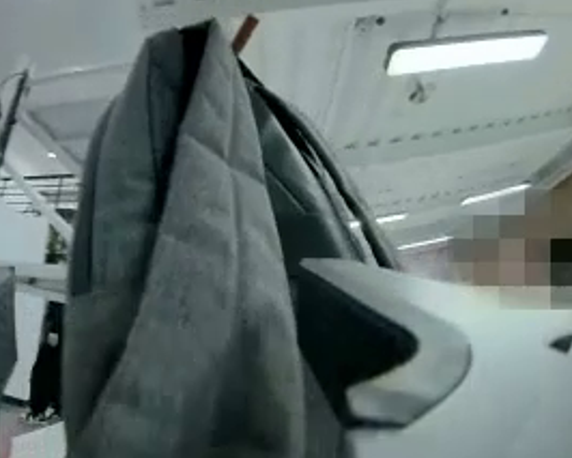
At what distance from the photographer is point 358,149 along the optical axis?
9.843ft

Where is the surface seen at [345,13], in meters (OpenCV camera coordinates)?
(0.355, -0.991, 1.403)

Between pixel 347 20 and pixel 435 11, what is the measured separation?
501 millimetres

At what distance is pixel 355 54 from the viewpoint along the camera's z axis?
184.9 centimetres

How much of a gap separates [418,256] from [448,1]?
3634mm

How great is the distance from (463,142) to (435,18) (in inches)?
65.78

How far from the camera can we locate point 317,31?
1.609 metres

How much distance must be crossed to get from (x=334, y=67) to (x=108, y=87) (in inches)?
65.32

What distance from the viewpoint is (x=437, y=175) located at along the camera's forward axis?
3604 millimetres

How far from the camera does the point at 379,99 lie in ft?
7.686

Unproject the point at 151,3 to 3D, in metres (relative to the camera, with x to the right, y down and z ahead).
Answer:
(-0.599, -1.091, 1.225)

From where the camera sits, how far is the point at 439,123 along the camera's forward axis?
2.825 m

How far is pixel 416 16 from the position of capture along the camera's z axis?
1.624 meters

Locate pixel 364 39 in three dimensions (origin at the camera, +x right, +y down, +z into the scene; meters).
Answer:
(0.520, -1.036, 1.740)

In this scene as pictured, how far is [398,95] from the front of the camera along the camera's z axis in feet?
7.657

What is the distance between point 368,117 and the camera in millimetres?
2533
